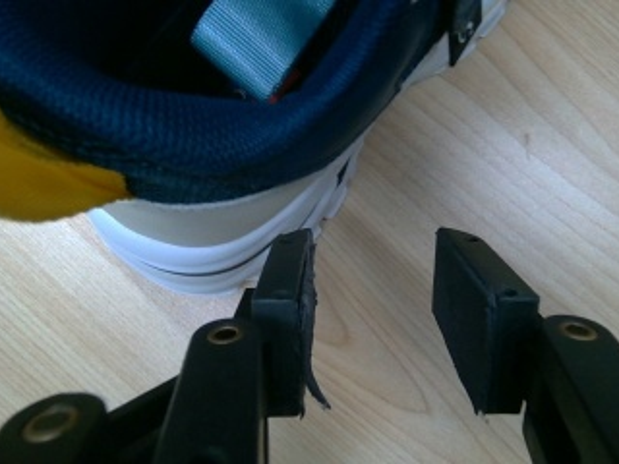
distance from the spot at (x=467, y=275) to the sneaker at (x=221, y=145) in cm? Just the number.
5.2
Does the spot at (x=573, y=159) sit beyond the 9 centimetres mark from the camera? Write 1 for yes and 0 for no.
1
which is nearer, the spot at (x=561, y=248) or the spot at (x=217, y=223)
spot at (x=217, y=223)
